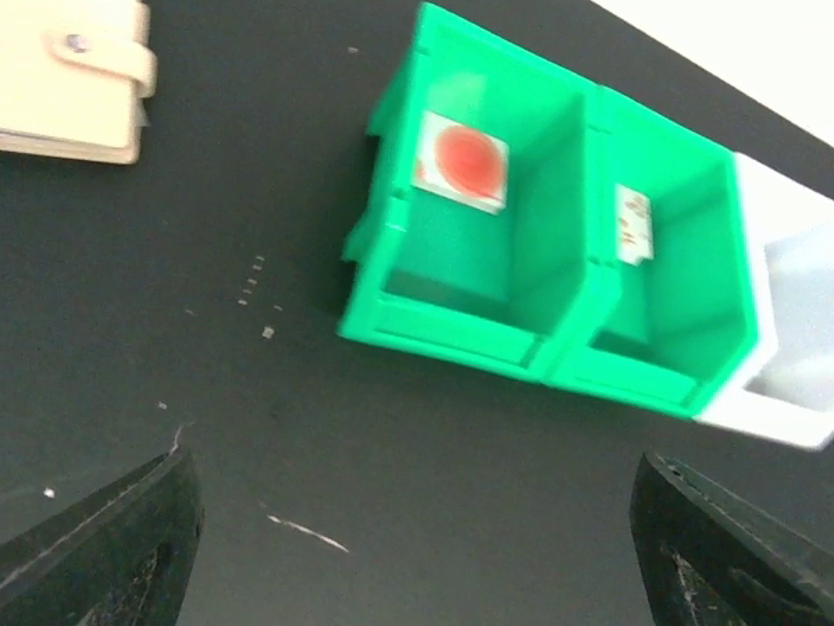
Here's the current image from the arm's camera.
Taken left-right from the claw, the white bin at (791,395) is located 27.6 cm right.
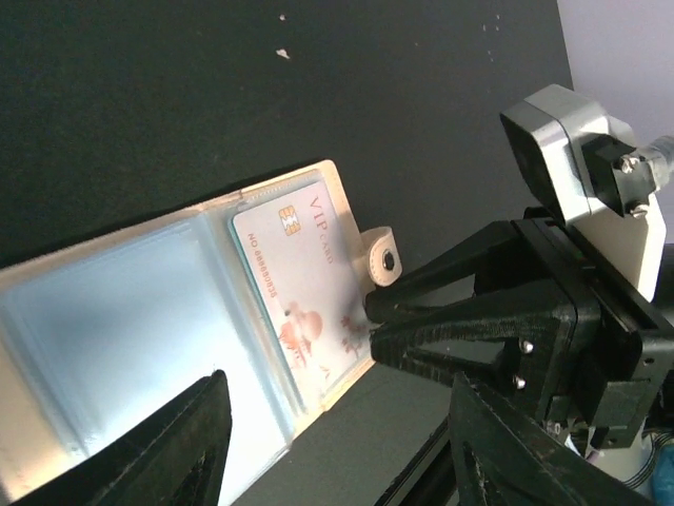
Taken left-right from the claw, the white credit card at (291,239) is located 2.2 cm left.
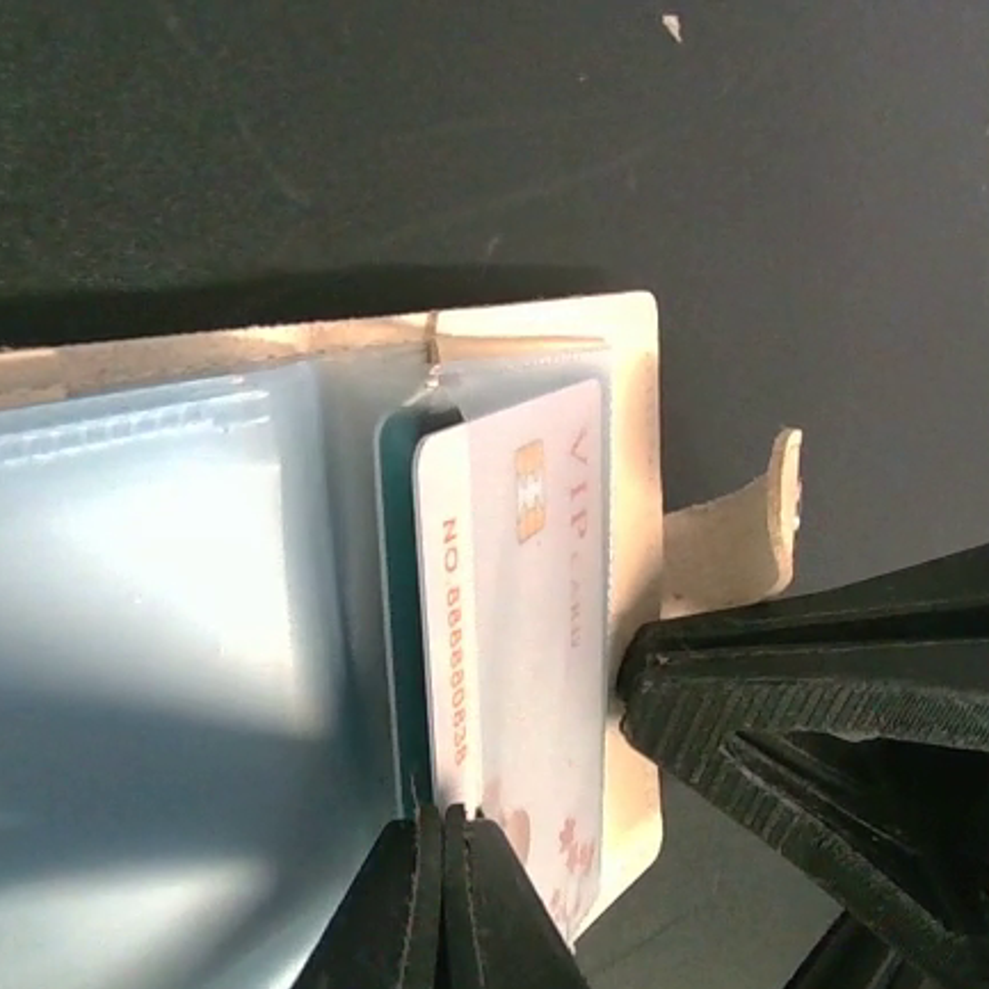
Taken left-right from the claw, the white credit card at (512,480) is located 0.8 cm right.
